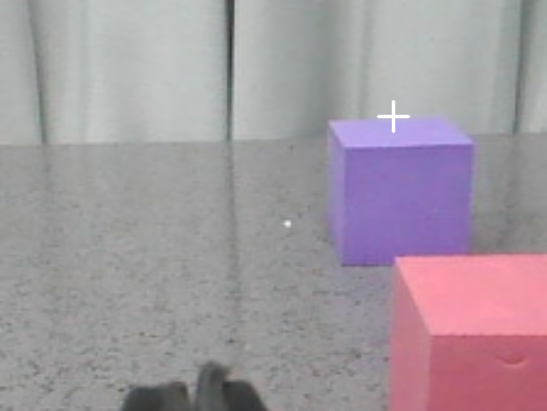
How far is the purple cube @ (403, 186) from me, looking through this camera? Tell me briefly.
Estimated at 460 millimeters.

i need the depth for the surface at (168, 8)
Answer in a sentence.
I'd say 671 millimeters.

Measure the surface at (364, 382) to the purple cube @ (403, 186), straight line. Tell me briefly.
Roughly 126 millimeters in a straight line.

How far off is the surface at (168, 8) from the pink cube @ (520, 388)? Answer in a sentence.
The distance is about 467 millimeters.

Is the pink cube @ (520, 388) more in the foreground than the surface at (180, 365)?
Yes.

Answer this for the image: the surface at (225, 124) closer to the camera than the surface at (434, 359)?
No.

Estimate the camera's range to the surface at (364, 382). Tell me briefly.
Approximately 361 millimeters.

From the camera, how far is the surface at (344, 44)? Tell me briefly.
Close to 698 millimeters.

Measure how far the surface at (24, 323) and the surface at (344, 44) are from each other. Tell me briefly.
367 millimeters

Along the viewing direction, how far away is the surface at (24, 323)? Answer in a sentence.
It's about 412 millimeters away.

